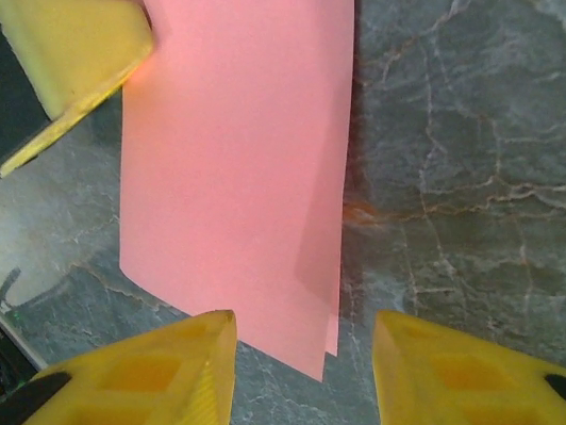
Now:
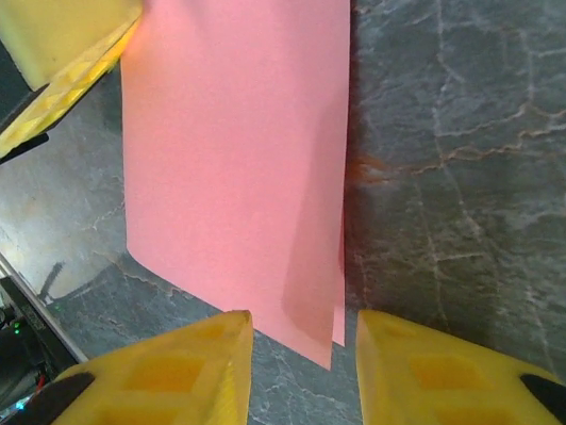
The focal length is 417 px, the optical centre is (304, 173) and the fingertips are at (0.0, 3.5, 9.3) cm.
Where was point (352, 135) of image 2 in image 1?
[349, 184]
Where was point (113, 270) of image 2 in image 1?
[93, 282]
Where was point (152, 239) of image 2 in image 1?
[143, 256]
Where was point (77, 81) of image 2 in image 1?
[84, 109]
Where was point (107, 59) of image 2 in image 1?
[113, 88]
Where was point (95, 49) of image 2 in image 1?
[107, 82]
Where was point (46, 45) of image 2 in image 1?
[67, 79]
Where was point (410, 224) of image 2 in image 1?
[395, 261]
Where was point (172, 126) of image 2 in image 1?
[173, 152]
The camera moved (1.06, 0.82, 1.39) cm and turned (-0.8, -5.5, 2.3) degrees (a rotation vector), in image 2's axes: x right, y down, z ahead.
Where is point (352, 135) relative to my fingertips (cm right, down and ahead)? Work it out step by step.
Same point in image 1: (349, 184)
Lens distortion: small
Corrected for the turn = (349, 184) rotated by (0.8, 5.5, -2.3) degrees = (390, 176)
Shift in y = 176 - 135 = 41 px
Pixels from centre = 176 - 173 = 3 px
Depth = (focal length * move down - pixels from centre * move ahead) / shift = (417 * 0.82 - 3 * 1.39) / 41 = (341.94 - 4.17) / 41 = 337.77 / 41 = 8.2 cm
Right of the camera = (x - centre x) * depth / focal length = (352 - 304) * 8.2 / 417 = 0.9 cm
Down from the camera = (y - centre y) * depth / focal length = (135 - 173) * 8.2 / 417 = -0.7 cm
From the fingertips = (right, down, depth) - fingertips = (0.9, -0.7, 8.2) - (0.0, 3.5, 9.3) = (0.9, -4.2, -1.1) cm
Would the fingertips close on that exact spot? no
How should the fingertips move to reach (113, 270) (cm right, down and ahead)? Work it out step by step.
Same point in image 1: (93, 282)
Lens distortion: small
Corrected for the turn = (93, 282) rotated by (0.8, 5.5, -2.3) degrees = (146, 279)
Shift in x = 146 - 113 = 33 px
Pixels from centre = 146 - 304 = -158 px
Depth = (focal length * move right - pixels from centre * move ahead) / shift = (417 * 1.06 - (-158) * 1.39) / 33 = (442.02 - (-219.62)) / 33 = 661.64 / 33 = 20.0 cm
Right of the camera = (x - centre x) * depth / focal length = (113 - 304) * 20.0 / 417 = -9.2 cm
Down from the camera = (y - centre y) * depth / focal length = (270 - 173) * 20.0 / 417 = 4.7 cm
From the fingertips = (right, down, depth) - fingertips = (-9.2, 4.7, 20.0) - (0.0, 3.5, 9.3) = (-9.2, 1.2, 10.7) cm
Would the fingertips close on that exact spot? no
